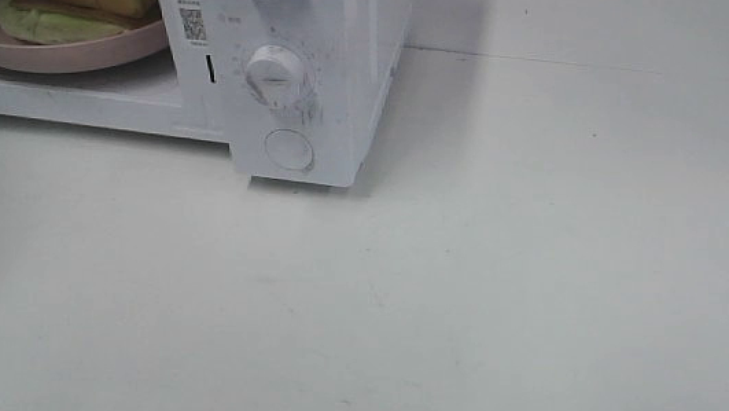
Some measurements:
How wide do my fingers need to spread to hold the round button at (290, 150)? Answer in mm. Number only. 35
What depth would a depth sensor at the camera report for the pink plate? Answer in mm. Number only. 513
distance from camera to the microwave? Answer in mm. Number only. 439
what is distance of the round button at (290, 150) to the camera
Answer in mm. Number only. 501
